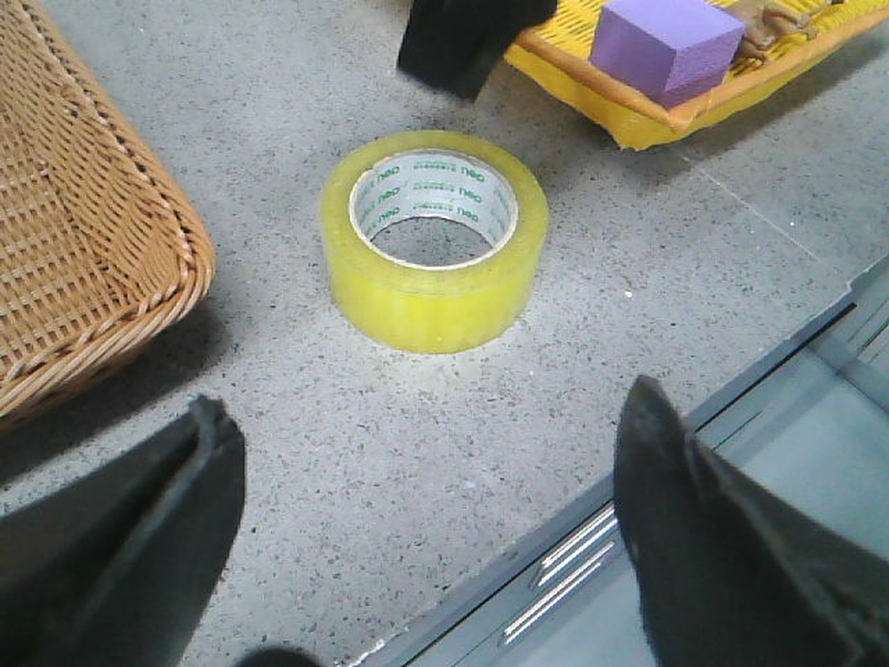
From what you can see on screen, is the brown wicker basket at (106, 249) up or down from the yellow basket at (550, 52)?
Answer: down
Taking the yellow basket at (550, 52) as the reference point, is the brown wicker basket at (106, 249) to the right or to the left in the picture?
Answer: left
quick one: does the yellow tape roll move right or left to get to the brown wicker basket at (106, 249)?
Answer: left
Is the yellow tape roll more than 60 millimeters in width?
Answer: yes
